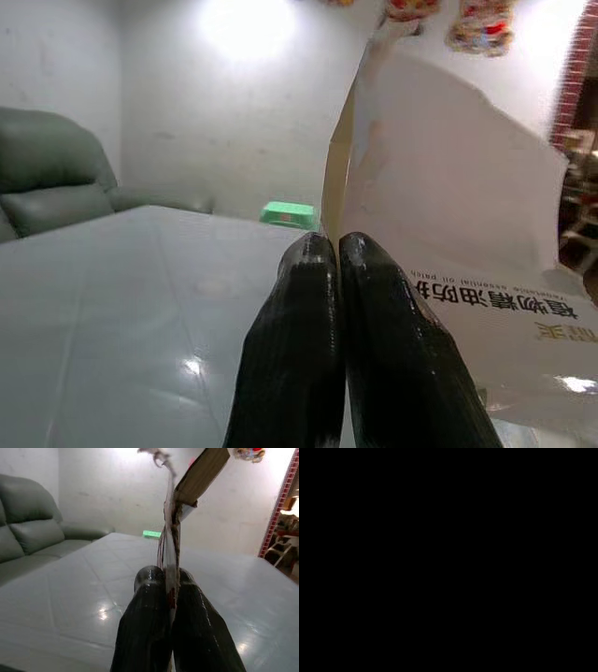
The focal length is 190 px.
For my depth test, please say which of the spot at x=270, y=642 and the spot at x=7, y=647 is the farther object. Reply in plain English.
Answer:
I'd go with the spot at x=270, y=642.
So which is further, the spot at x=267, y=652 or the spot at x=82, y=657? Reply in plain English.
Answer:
The spot at x=267, y=652 lies farther out.
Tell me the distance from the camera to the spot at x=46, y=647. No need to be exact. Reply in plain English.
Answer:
24 cm from the camera.
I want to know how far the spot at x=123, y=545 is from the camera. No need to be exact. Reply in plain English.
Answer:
83 cm from the camera.
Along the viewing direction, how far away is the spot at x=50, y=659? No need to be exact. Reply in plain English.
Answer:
Its depth is about 23 cm.
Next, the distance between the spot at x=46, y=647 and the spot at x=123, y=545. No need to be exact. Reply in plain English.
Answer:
Roughly 61 cm in a straight line.
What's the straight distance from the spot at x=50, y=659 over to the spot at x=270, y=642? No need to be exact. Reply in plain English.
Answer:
roughly 33 cm
